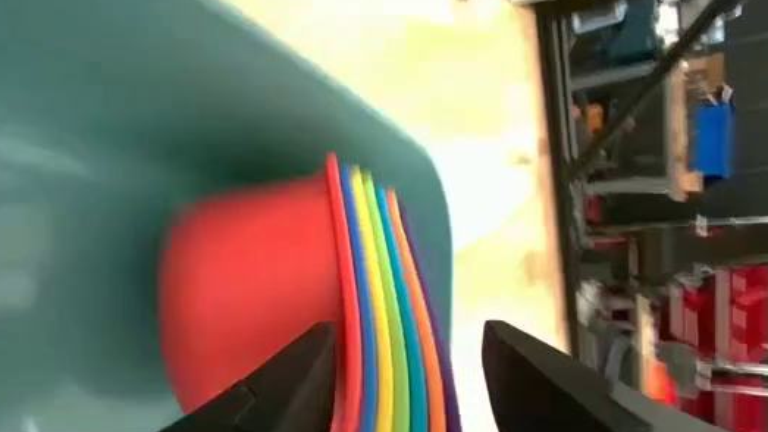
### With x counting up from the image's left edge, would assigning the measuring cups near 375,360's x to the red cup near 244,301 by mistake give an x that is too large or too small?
too large

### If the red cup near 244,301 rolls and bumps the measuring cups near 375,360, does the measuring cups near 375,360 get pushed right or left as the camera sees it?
right

